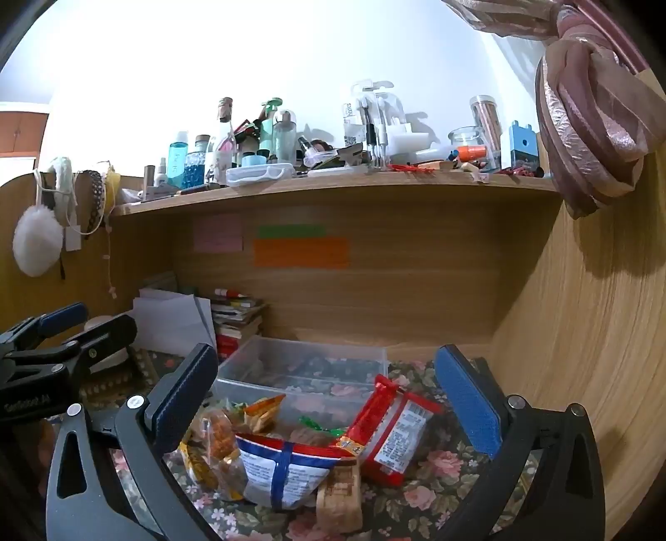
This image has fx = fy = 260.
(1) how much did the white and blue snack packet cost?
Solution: i can't tell its price from the photo.
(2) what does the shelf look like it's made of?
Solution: it looks like wood or a wood-effect board.
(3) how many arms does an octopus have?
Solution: eight arms
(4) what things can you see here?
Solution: snack packets, clear plastic box, bottles, papers, knotted fabric, gripper jaws
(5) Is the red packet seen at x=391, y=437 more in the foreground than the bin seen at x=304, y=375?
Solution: yes
